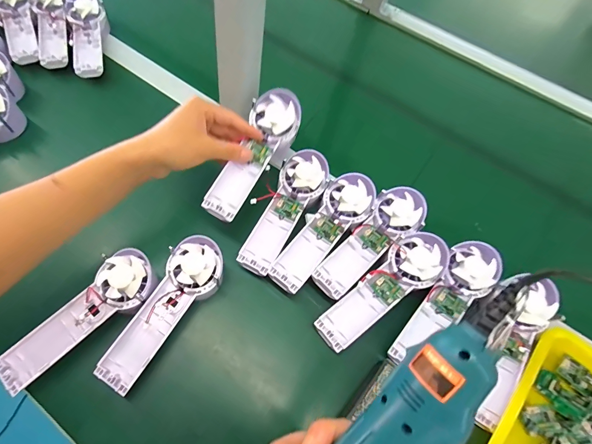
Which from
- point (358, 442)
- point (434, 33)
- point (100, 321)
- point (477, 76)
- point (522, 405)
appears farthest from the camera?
point (477, 76)

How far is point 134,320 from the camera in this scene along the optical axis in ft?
1.132

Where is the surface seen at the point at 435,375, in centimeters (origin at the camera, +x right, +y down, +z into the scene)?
(7.4, 8.2, 19.2)

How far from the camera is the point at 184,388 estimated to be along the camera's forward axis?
1.147 feet

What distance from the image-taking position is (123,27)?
1.125 metres

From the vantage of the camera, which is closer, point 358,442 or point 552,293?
point 358,442

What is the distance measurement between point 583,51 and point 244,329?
134.6cm

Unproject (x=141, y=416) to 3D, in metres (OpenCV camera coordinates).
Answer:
(-0.160, 0.201, 0.333)

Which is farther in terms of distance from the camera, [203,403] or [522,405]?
[522,405]

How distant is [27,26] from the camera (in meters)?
0.517

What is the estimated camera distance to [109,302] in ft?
1.137

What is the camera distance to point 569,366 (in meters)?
0.416

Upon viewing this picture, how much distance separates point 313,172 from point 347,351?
221mm

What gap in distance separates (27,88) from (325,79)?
649 millimetres

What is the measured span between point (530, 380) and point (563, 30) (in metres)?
1.186

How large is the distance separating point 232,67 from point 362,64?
531mm

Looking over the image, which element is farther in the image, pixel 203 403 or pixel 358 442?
pixel 203 403

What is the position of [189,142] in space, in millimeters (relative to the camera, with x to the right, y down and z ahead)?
(-115, -85, 350)

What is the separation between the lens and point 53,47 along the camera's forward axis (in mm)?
502

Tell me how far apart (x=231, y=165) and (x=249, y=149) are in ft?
0.095

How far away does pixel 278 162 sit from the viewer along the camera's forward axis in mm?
449

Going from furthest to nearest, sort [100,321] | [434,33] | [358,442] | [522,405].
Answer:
[434,33] → [522,405] → [100,321] → [358,442]

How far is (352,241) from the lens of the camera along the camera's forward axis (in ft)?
1.406
